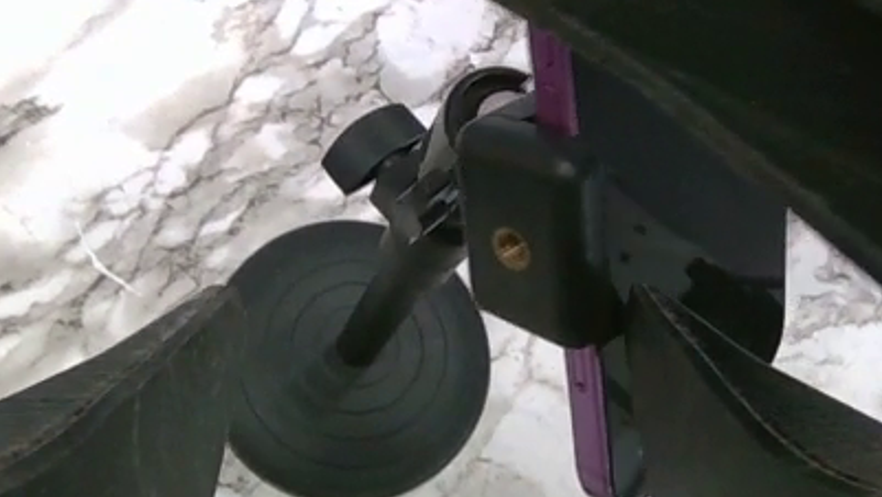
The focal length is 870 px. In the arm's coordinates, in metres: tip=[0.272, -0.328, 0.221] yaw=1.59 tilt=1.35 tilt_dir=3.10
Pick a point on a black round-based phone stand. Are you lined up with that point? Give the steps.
Black round-based phone stand: pixel (337, 434)
Going straight down, the gripper lands at: (313, 477)
Offset right in the image ≈ 0.007 m
Offset up in the image ≈ 0.016 m
Image right, in the arm's axes = (cos(yaw), sin(yaw)) = (cos(1.59), sin(1.59)) = (-0.019, 1.000)
Image up, in the arm's axes = (-sin(yaw), cos(yaw)) = (-1.000, -0.019)
Move = offset right * image right + offset up * image up = 0.007 * (-0.019, 1.000) + 0.016 * (-1.000, -0.019) = (-0.016, 0.007) m
Goal = tip + move = (0.272, -0.328) + (-0.016, 0.007) = (0.256, -0.321) m
Length of the move = sqrt((-0.016)^2 + 0.007^2) = 0.017 m
Lined up (within 0.02 m)? 0.017 < 0.02, so yes
